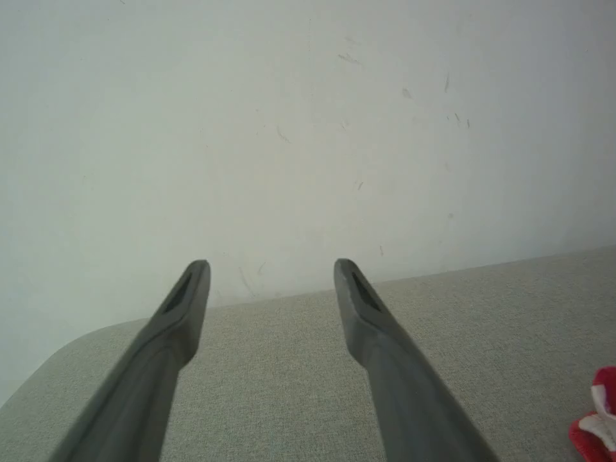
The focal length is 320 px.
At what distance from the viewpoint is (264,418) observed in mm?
272

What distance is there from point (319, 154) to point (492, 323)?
33.6 cm

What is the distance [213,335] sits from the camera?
407mm

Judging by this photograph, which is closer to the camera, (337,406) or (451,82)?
(337,406)

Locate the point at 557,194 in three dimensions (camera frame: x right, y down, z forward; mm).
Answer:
(451, -66, 588)

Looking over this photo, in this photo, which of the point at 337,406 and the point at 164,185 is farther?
the point at 164,185

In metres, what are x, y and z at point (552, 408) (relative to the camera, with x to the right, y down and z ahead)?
(0.178, 0.129, 0.235)

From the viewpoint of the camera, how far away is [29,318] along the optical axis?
1.990 feet

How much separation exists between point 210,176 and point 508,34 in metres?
0.51

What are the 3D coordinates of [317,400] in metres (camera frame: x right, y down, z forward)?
(0.008, 0.150, 0.280)

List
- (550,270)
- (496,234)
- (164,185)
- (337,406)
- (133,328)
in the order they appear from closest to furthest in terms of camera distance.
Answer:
1. (337,406)
2. (550,270)
3. (133,328)
4. (164,185)
5. (496,234)

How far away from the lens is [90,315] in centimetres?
62.4

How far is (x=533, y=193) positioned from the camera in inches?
22.96

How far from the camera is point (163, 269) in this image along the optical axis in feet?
1.95

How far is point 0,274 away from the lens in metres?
0.56

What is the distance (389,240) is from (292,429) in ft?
1.34

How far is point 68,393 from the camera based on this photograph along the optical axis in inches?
13.60

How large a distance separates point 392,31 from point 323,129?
16.9cm

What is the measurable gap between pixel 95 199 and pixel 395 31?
0.56 metres

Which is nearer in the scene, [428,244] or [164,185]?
[164,185]

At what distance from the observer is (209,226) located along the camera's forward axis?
1.853ft

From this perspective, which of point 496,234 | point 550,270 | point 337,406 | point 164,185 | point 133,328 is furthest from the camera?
point 496,234

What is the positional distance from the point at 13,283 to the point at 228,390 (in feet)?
1.88
